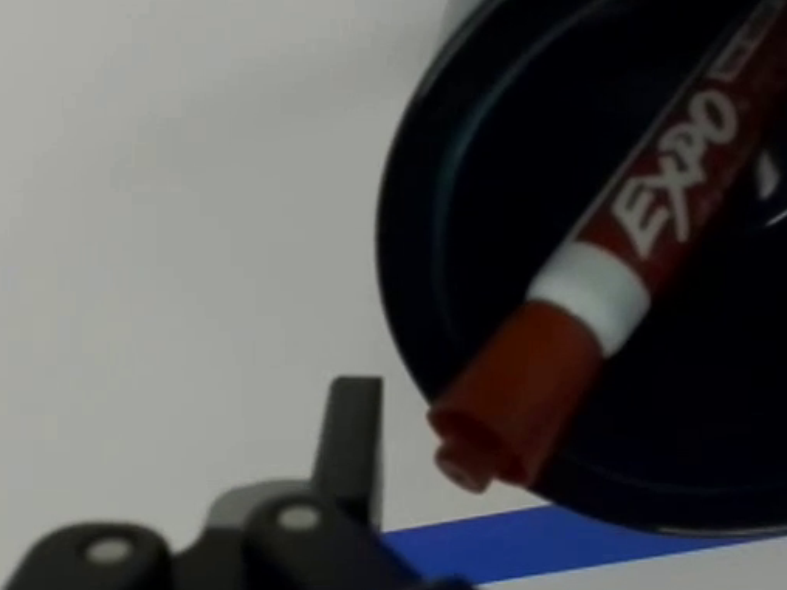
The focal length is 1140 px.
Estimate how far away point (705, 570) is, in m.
0.313
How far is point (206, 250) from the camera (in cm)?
27.3
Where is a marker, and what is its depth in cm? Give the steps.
Pixel: (504, 409)
Edge pixels: (604, 186), (693, 248)
Apparent size = sqrt((693 - 604)^2 + (248 - 186)^2) = 108 px
True size: about 1.6 cm
Depth = focal length * true size / apparent size = 1140 * 1.6 / 108 = 16.9 cm
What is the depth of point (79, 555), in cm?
11.1
